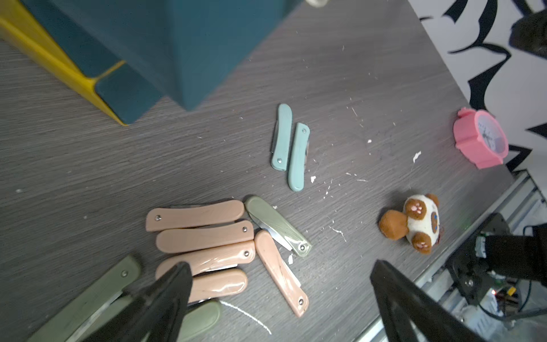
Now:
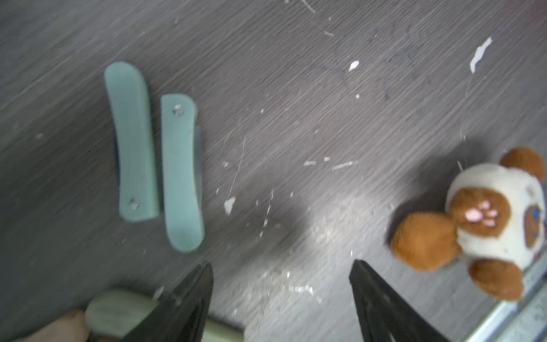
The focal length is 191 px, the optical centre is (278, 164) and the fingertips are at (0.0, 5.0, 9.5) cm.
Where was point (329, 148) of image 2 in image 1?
[356, 171]
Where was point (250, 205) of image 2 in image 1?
[321, 182]
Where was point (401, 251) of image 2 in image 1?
[383, 226]
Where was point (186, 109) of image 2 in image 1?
[307, 131]
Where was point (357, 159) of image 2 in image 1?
[367, 180]
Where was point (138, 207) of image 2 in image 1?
[280, 163]
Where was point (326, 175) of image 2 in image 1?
[354, 182]
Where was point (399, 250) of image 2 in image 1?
[382, 226]
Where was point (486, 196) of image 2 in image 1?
[418, 201]
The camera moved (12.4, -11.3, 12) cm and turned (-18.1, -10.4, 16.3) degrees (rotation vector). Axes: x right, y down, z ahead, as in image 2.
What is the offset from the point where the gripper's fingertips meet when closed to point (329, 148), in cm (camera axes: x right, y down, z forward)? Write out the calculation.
In image 1: (356, 171)
Lens distortion: small
Corrected for the turn = (356, 171) rotated by (18.1, 10.4, -16.3) degrees = (396, 75)
Shift in y = 75 - 148 = -73 px
Pixels from centre = 75 - 164 = -89 px
Depth = (focal length × move down - pixels from centre × move ahead) / shift = (191 × (-11.3) - (-89) × 12) / (-73) = (-2158.3 - (-1068)) / (-73) = -1090.3 / (-73) = 14.9 cm
Right of the camera ≈ 3.9 cm
Down from the camera ≈ -1.1 cm
Offset = (right, down, depth) - fingertips = (3.9, -1.1, 14.9) - (0.0, 5.0, 9.5) = (3.9, -6.1, 5.4) cm
Between the fingers? no
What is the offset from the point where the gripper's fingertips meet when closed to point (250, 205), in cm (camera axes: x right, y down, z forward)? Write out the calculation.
In image 1: (321, 182)
Lens distortion: small
Corrected for the turn = (321, 182) rotated by (18.1, 10.4, -16.3) degrees = (356, 101)
Shift in x = 356 - 250 = 106 px
Pixels from centre = 356 - 278 = 78 px
Depth = (focal length × move right - pixels from centre × move ahead) / shift = (191 × 12.4 - 78 × 12) / 106 = (2368.4 - 936) / 106 = 1432.4 / 106 = 13.5 cm
Right of the camera ≈ -2.0 cm
Down from the camera ≈ 2.7 cm
Offset = (right, down, depth) - fingertips = (-2.0, 2.7, 13.5) - (0.0, 5.0, 9.5) = (-2.0, -2.3, 4.0) cm
Between the fingers? no
